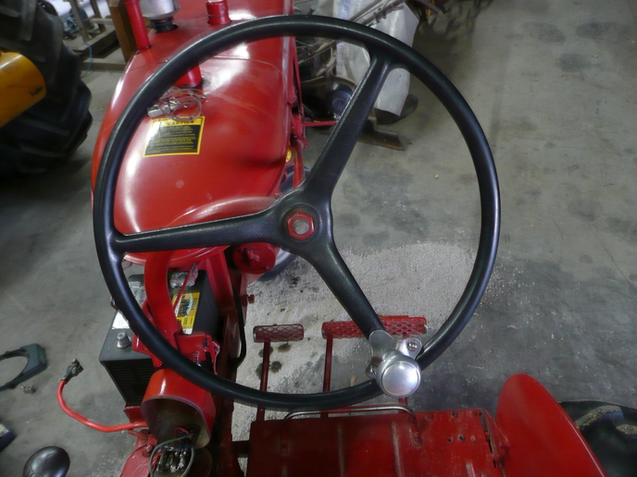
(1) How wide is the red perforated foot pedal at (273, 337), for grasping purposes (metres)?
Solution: 0.085 m
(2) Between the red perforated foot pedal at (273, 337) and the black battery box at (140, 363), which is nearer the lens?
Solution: the black battery box
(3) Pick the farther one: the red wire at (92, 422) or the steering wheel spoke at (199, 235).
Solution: the red wire
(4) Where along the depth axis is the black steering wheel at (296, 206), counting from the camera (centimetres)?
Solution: 64.6 cm
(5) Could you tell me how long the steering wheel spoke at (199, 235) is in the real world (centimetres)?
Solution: 18.0 cm
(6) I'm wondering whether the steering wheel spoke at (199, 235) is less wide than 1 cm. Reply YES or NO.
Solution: NO
